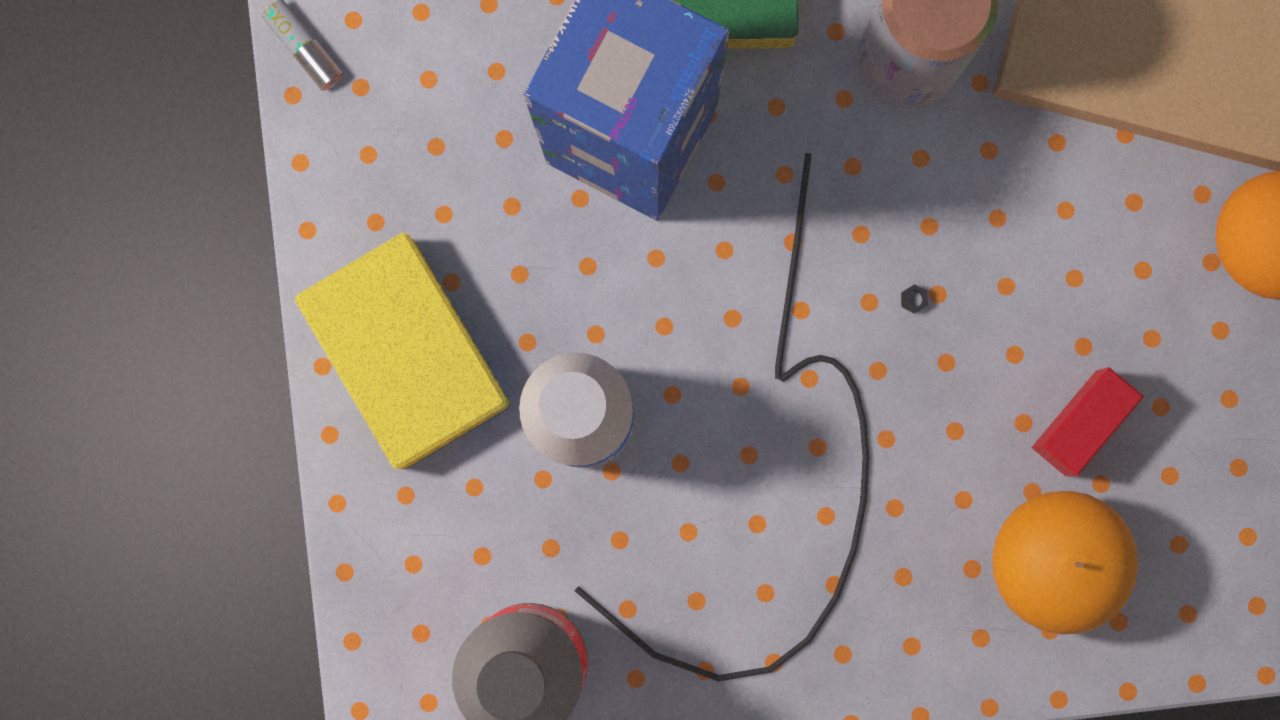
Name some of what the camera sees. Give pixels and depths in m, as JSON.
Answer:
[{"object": "battery", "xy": [302, 45], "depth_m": 1.140}, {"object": "bottle", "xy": [577, 410], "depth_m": 0.999}]

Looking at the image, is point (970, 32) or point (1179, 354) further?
point (1179, 354)

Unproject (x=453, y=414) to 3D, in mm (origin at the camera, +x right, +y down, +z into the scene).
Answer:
(-92, 27, 1110)

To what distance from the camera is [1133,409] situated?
110.5 centimetres

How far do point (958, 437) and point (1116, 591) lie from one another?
0.117 meters

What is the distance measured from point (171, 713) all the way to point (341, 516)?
2.915 ft

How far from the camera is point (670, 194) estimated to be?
1.132 metres

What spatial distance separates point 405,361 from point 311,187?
0.363 ft

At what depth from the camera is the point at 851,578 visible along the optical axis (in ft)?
3.728

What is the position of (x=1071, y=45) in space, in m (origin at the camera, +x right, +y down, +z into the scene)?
(0.217, -0.158, 1.127)

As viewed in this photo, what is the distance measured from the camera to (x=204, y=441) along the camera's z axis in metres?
1.972

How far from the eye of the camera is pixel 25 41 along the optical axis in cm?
199.5

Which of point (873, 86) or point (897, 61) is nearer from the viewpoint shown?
point (897, 61)

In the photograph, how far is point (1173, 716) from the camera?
6.404ft

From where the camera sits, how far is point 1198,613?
113.4 cm

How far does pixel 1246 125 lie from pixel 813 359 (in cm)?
24.7

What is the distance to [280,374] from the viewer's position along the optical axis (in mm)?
1975

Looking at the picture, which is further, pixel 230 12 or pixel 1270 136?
pixel 230 12
